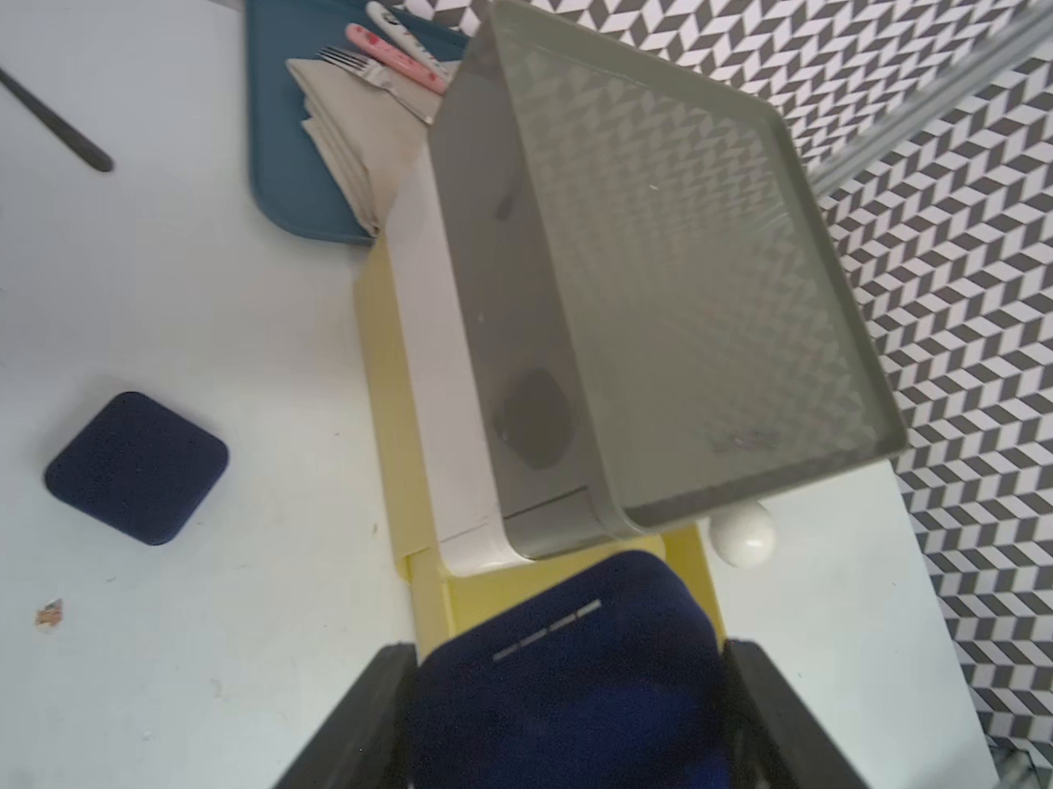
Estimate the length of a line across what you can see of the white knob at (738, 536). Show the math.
Real span ~ 2.9 cm
Edges: (712, 546), (774, 525)
Apparent span = sqrt((774 - 712)**2 + (546 - 525)**2) = 65 px
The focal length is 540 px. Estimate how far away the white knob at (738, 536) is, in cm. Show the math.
Depth = focal length * real span / apparent span = 540 * 2.9 / 65 = 24.1 cm
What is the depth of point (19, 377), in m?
0.265
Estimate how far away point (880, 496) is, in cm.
65.8
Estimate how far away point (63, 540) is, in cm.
25.5
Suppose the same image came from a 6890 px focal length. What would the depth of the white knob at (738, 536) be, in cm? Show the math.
Depth = focal length * real span / apparent span = 6890 * 2.9 / 65 = 307.4 cm
